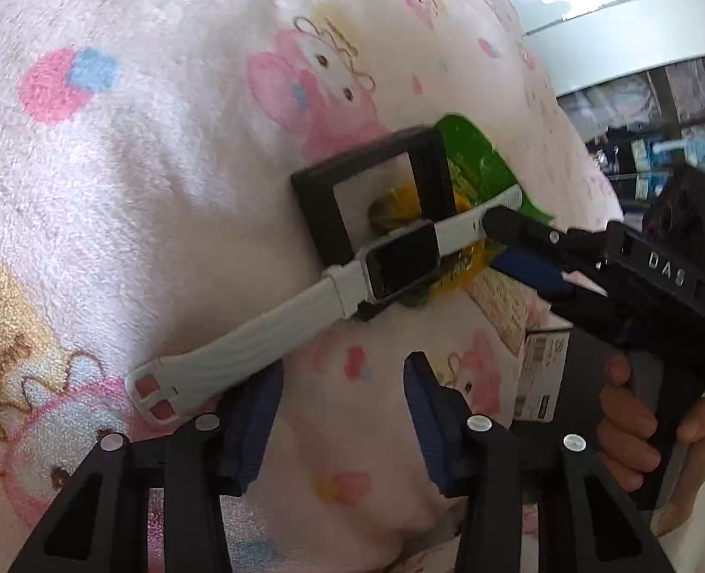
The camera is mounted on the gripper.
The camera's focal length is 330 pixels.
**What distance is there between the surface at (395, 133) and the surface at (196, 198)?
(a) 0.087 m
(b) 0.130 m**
a

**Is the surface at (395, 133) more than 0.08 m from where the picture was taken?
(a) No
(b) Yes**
b

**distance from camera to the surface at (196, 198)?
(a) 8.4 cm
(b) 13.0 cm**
a

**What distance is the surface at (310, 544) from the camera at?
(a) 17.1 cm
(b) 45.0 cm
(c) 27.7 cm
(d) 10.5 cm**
d

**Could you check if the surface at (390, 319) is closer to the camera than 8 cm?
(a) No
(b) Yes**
a

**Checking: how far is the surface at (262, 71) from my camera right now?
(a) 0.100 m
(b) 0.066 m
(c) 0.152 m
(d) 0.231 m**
a

